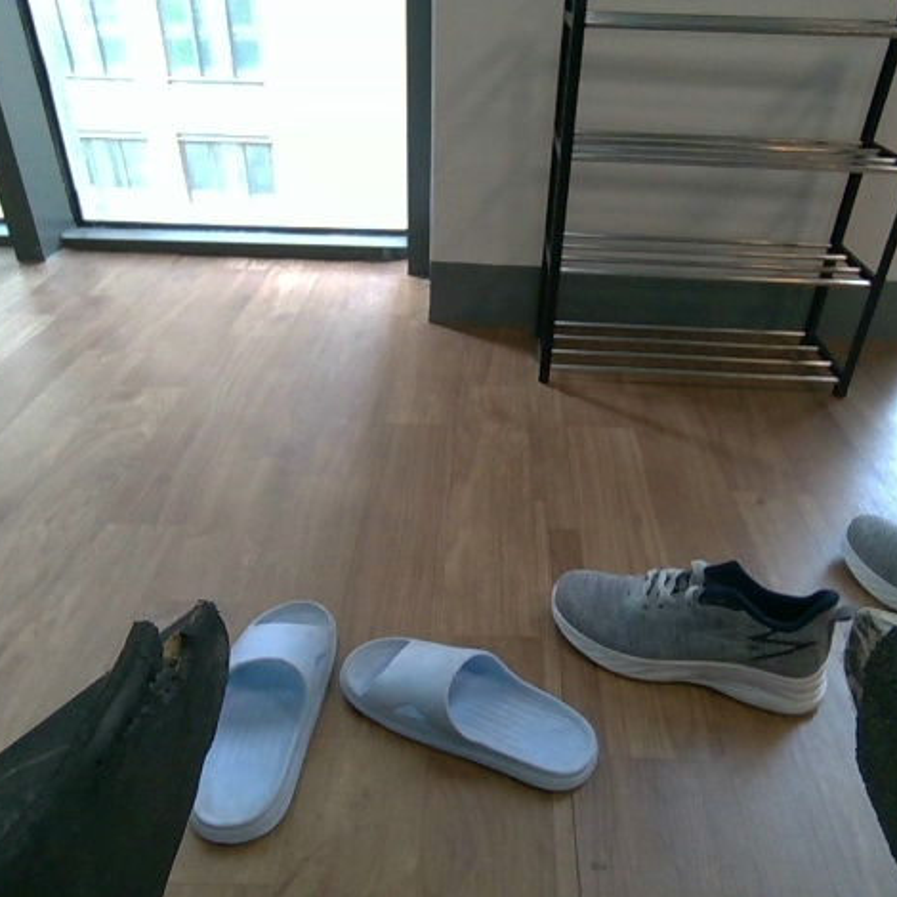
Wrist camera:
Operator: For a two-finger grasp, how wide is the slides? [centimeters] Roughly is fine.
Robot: Somewhere near 9 cm.
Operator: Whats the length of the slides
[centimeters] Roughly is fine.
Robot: It comes to about 24 cm.
